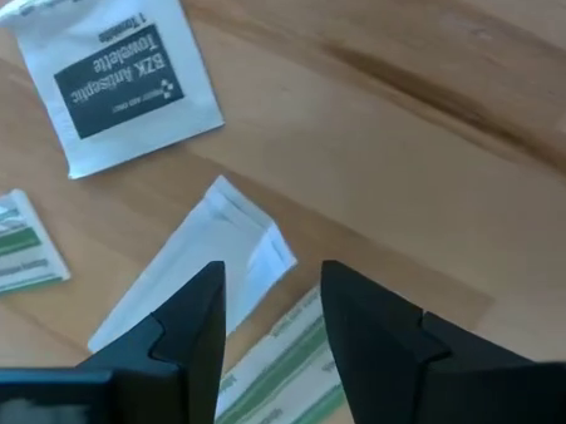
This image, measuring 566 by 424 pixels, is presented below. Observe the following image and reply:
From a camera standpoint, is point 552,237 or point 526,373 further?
point 552,237

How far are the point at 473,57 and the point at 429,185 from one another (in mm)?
31

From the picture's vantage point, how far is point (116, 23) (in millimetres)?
106

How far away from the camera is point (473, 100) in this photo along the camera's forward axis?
99mm

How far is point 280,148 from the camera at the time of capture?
0.111 metres

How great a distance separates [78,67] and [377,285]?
9.9 cm

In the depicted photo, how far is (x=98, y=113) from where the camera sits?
0.115 metres

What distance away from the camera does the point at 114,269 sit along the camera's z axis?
0.438 feet

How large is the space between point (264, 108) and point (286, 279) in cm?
5.0

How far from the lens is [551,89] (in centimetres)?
9.6

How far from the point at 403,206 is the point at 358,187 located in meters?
0.013

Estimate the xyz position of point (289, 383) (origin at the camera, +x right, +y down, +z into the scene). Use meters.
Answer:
(0.002, 0.056, 0.135)

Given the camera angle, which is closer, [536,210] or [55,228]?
[536,210]

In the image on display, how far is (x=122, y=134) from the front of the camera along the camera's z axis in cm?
11.6

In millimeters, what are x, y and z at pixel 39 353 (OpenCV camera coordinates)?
(-97, 56, 154)

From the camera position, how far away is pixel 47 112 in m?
0.119

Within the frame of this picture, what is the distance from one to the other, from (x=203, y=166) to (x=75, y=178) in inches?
1.69

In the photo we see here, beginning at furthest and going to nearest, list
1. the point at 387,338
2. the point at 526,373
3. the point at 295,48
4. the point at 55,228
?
the point at 55,228, the point at 295,48, the point at 387,338, the point at 526,373

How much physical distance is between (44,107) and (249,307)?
3.49 inches

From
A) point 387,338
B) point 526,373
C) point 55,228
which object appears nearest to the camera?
point 526,373

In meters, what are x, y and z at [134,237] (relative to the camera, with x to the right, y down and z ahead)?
(-0.048, 0.008, 0.128)

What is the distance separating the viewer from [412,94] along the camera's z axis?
0.331 feet

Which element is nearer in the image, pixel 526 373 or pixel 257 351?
pixel 526 373
